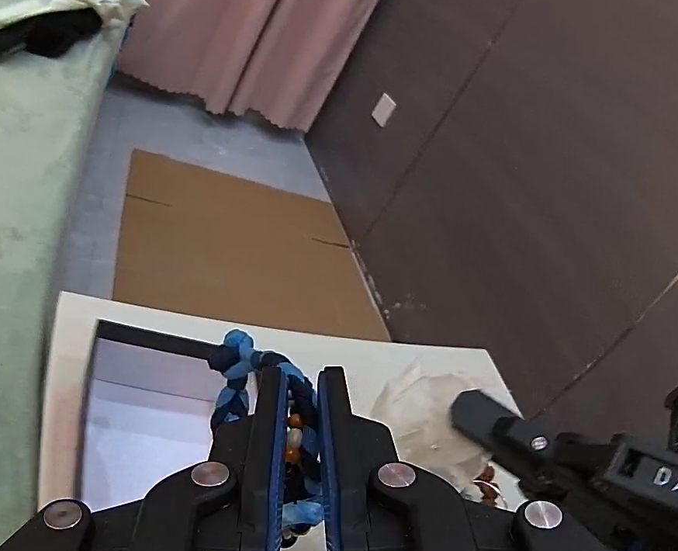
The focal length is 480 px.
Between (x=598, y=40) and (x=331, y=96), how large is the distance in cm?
112.1

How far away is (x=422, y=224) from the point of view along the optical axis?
3.920 feet

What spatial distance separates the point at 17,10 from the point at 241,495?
0.700 metres

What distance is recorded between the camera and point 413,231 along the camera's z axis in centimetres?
122.1

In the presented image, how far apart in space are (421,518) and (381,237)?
1.281 m

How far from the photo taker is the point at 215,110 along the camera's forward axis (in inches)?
61.71

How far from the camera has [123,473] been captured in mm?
236

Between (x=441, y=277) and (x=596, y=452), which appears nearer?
(x=596, y=452)

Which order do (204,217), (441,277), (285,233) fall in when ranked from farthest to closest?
(285,233), (204,217), (441,277)

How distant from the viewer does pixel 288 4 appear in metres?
1.382

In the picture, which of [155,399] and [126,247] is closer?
[155,399]

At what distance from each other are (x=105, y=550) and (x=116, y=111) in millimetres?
1579

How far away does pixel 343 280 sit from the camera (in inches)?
51.09

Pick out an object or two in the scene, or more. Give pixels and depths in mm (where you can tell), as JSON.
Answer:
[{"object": "blue braided bracelet", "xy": [239, 367]}, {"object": "open black box", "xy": [147, 337], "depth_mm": 253}, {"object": "dark wall panel", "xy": [566, 144], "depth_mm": 857}]

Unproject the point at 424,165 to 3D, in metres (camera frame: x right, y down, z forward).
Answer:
(0.228, -0.286, 1.223)

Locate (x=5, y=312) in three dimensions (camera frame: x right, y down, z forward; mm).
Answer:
(-226, 27, 267)

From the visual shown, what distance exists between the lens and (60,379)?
0.255 m

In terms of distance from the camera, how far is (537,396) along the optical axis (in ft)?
2.696
